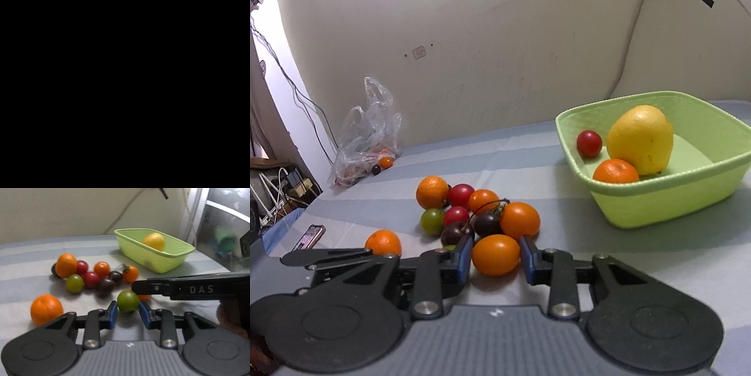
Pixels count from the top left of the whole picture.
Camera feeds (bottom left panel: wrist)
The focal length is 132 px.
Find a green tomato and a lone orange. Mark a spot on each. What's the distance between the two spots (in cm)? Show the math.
Green tomato: pixel (128, 301), depth ≈ 14.5 cm
Lone orange: pixel (46, 309), depth ≈ 11.3 cm
Difference across the image ≈ 8.4 cm
Depth difference = 14.5 - 11.3 = 3.2 cm
Straight-line distance = sqrt(difference across the image^2 + depth difference^2) = sqrt(8.4^2 + 3.2^2) = 9.0 cm
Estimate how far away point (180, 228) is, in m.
0.655
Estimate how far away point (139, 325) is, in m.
0.157
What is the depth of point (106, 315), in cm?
10.9
